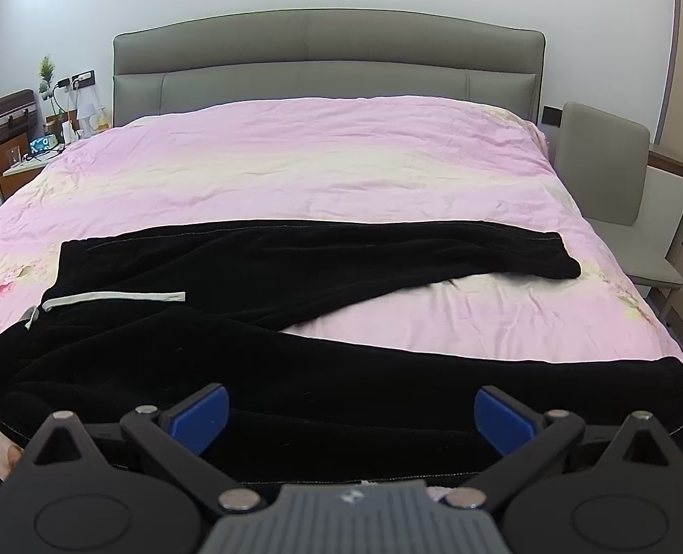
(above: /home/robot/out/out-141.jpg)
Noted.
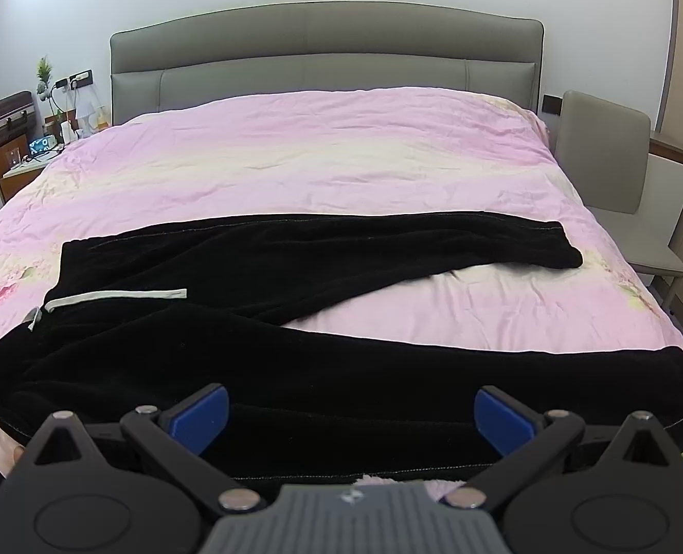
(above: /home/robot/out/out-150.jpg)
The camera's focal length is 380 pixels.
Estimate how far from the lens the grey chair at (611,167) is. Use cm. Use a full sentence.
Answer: The grey chair at (611,167) has a depth from the camera of 110.7 cm.
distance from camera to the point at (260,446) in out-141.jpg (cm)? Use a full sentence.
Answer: From the lens, the point at (260,446) in out-141.jpg is about 34.5 cm away.
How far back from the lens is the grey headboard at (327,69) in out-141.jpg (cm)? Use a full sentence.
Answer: The camera is separated from the grey headboard at (327,69) in out-141.jpg by 134.8 cm.
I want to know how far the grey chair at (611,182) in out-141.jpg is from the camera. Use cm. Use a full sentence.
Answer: The range from the camera to the grey chair at (611,182) in out-141.jpg is 113.0 cm.
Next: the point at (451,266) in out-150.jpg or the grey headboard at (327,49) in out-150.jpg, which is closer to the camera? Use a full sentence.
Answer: Out of the point at (451,266) in out-150.jpg and the grey headboard at (327,49) in out-150.jpg, closest to the camera is the point at (451,266) in out-150.jpg.
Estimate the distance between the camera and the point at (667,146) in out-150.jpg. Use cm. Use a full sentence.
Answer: The distance between the lens and the point at (667,146) in out-150.jpg is 109.0 cm.
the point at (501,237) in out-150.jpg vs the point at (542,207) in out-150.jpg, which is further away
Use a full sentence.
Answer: Of the two, the point at (501,237) in out-150.jpg and the point at (542,207) in out-150.jpg, the farther is the point at (542,207) in out-150.jpg.
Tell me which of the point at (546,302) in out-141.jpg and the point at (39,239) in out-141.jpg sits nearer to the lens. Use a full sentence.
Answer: For the point at (546,302) in out-141.jpg versus the point at (39,239) in out-141.jpg, closer to the camera is the point at (546,302) in out-141.jpg.
